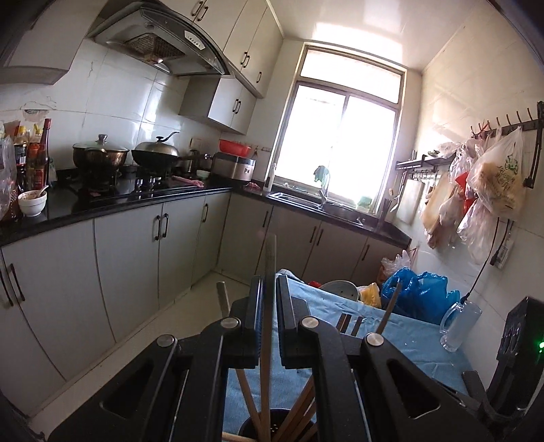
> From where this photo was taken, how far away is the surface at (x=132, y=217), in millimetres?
Around 724 millimetres.
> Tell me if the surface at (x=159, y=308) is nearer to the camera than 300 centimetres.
Yes.
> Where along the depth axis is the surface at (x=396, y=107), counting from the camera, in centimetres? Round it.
Around 161 centimetres.
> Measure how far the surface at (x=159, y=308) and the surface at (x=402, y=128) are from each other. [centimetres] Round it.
Around 251 centimetres.
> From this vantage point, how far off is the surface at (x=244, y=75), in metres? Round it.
Around 1.36 metres.
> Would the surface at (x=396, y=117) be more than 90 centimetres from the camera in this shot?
Yes.
